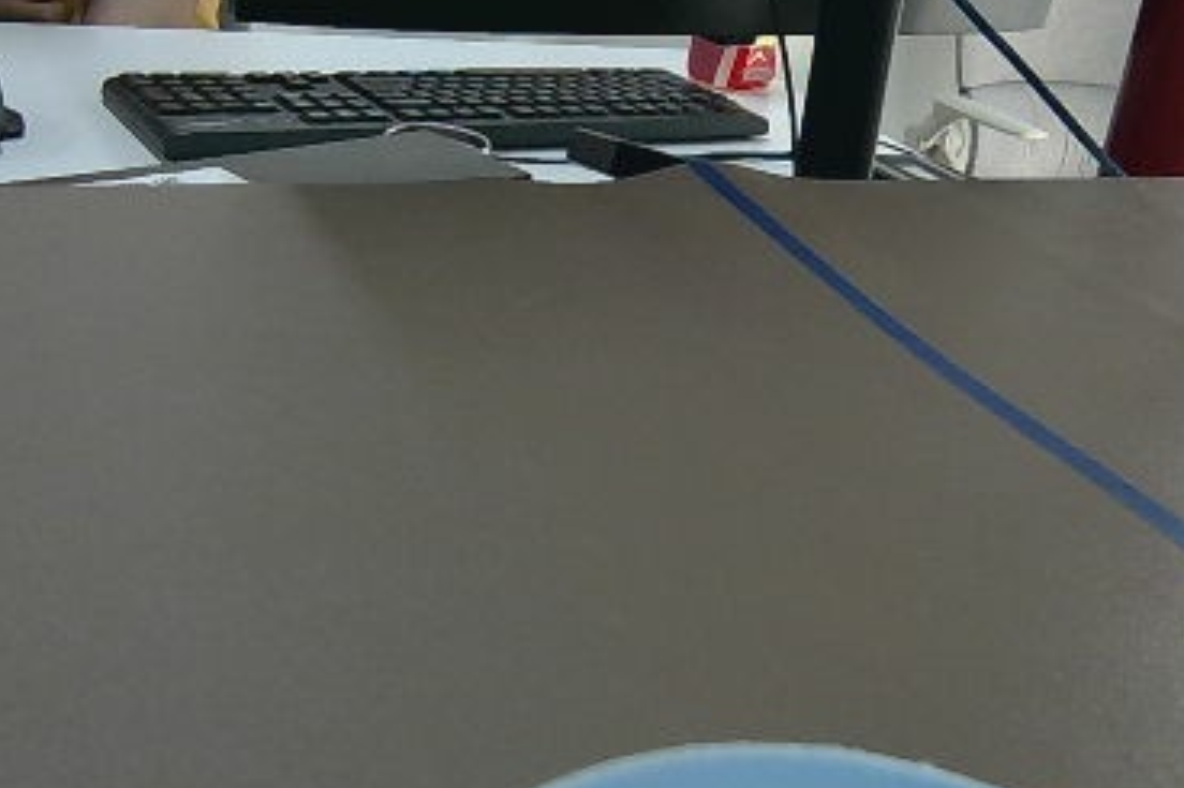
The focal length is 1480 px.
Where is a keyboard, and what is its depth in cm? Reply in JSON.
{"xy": [191, 114], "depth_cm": 87.9}
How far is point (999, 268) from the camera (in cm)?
58.2
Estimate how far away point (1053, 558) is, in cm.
36.9
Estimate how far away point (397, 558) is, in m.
0.328
